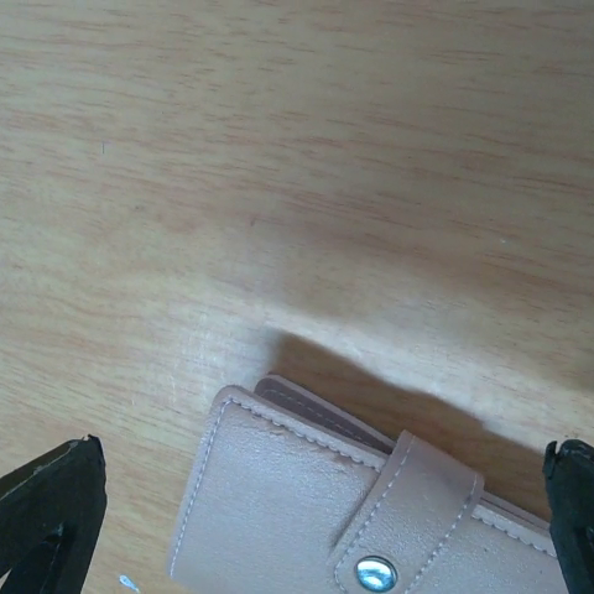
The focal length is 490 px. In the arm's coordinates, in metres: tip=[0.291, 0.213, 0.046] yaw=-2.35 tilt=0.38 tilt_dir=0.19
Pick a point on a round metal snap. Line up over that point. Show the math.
Round metal snap: at (375, 572)
Going straight down, the gripper lands at: (366, 391)
Offset right in the picture: about 0.008 m
Offset up in the picture: about -0.037 m
Picture right, in the arm's axes = (cos(yaw), sin(yaw)) = (cos(-2.35), sin(-2.35)) = (-0.703, -0.711)
Picture up, in the arm's axes = (-sin(yaw), cos(yaw)) = (0.711, -0.703)
Move = offset right * picture right + offset up * picture up = 0.008 * (-0.703, -0.711) + (-0.037) * (0.711, -0.703) = (-0.032, 0.020) m
New position = tip + move = (0.291, 0.213) + (-0.032, 0.020) = (0.259, 0.233) m
Distance to move = sqrt((-0.032)^2 + 0.020^2) = 0.038 m
Lined up before the move (within 0.02 m)? 0.038 >= 0.02, so no
